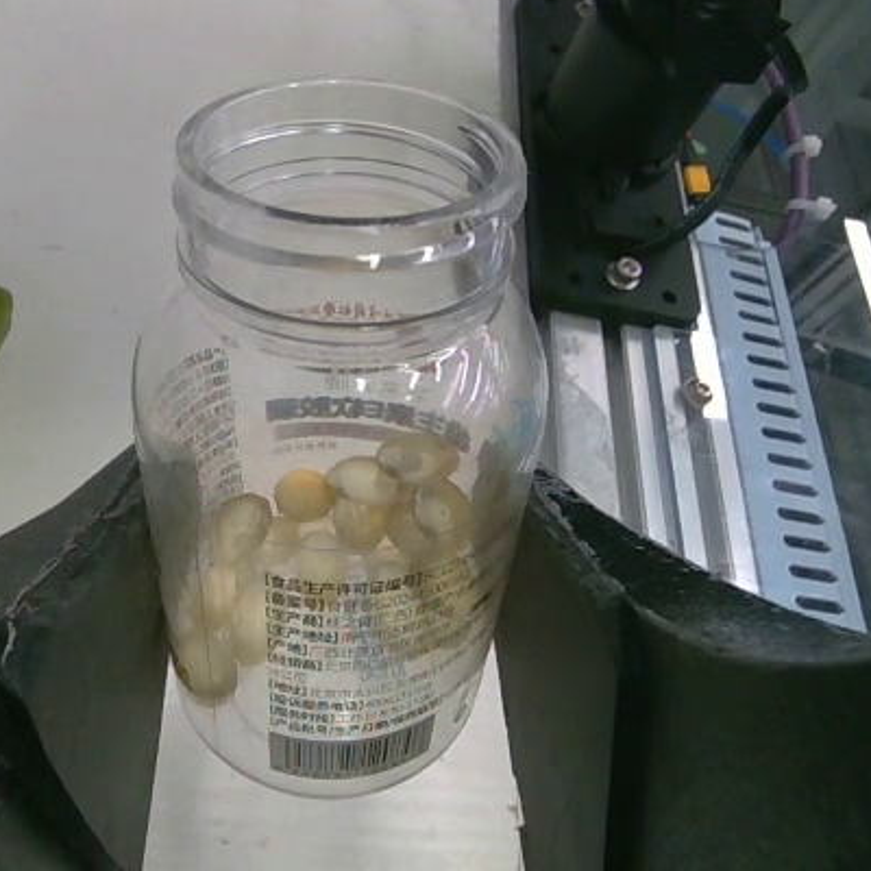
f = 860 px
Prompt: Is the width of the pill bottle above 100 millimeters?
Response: No.

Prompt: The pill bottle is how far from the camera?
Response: Around 86 millimeters.

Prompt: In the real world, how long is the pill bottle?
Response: Around 96 millimeters.

